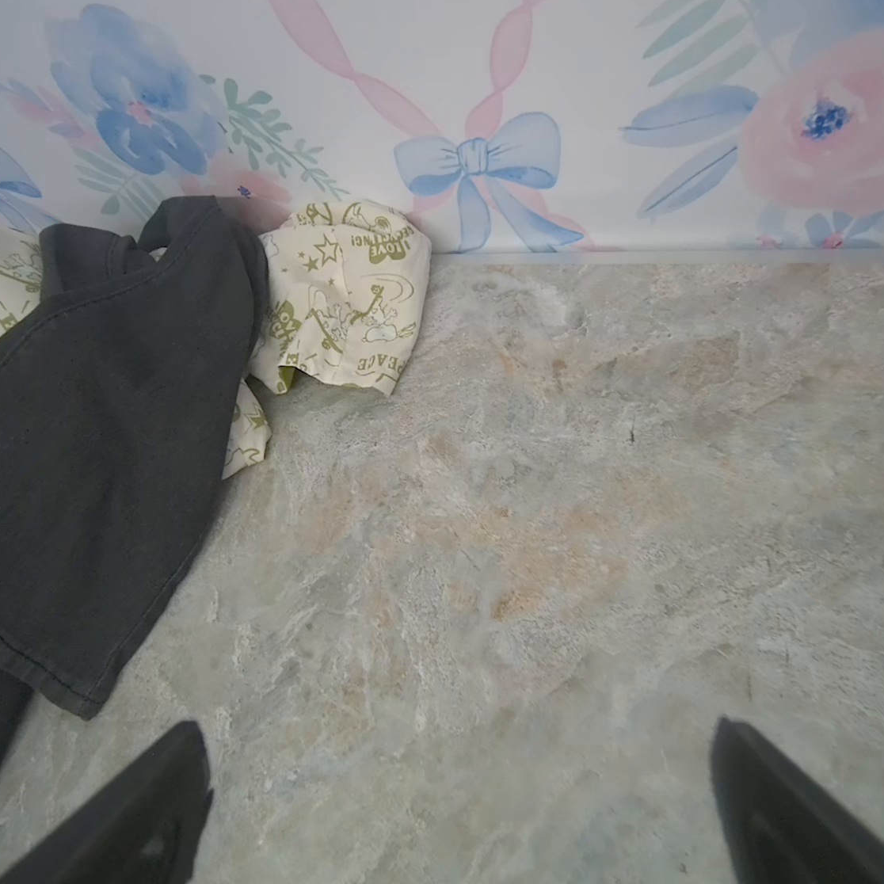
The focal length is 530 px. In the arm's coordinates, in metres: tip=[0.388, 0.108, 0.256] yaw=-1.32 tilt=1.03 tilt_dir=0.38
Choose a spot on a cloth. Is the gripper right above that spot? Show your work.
Cloth: pixel (345, 253)
Spot straight below the gripper: (548, 778)
Error right in the picture: about -0.139 m
Error up in the picture: about 0.375 m
Picture right, in the arm's axes = (cos(yaw), sin(yaw)) = (cos(-1.32), sin(-1.32)) = (0.248, -0.969)
Picture up, in the arm's axes = (-sin(yaw), cos(yaw)) = (0.969, 0.248)
Move = error right * picture right + error up * picture up = -0.139 * (0.248, -0.969) + 0.375 * (0.969, 0.248) = (0.329, 0.228) m
Target = tip + move = (0.388, 0.108) + (0.329, 0.228) = (0.717, 0.336) m
Distance to move = sqrt(0.329^2 + 0.228^2) = 0.400 m
Lined up (within 0.02 m)? 0.400 >= 0.02, so no
